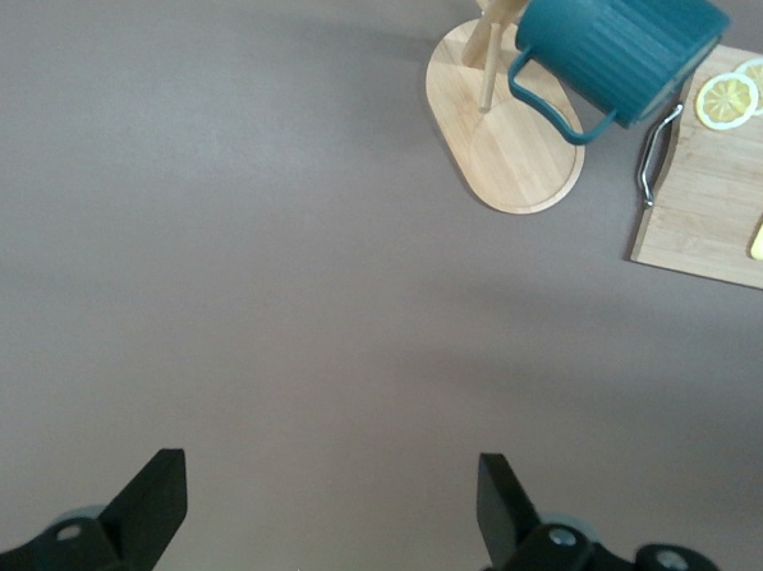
the cup near (x=621, y=47) left/right of gripper - right
gripper advance to level with the cup near (x=621, y=47) - 14 cm
